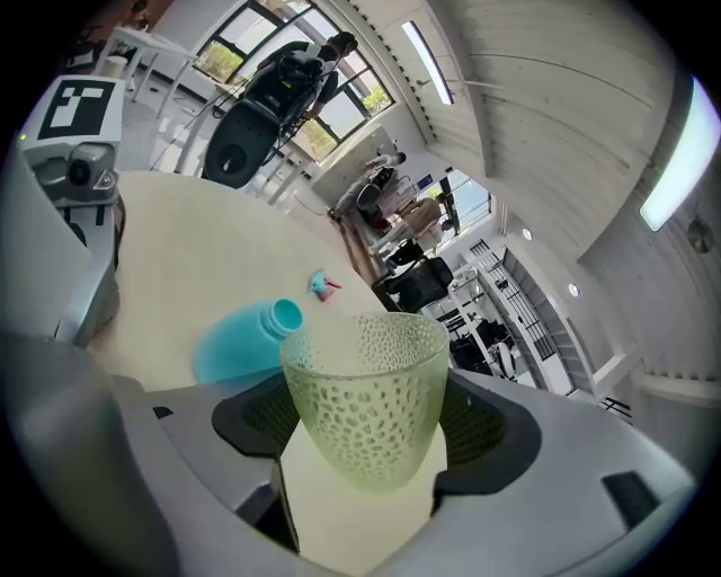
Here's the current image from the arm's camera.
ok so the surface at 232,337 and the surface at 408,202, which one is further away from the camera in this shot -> The surface at 408,202.
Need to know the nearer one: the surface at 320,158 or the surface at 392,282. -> The surface at 392,282.
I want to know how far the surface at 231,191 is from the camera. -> Approximately 1 ft.
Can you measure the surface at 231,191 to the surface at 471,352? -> Approximately 9 ft.
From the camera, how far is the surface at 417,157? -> Approximately 12 ft.
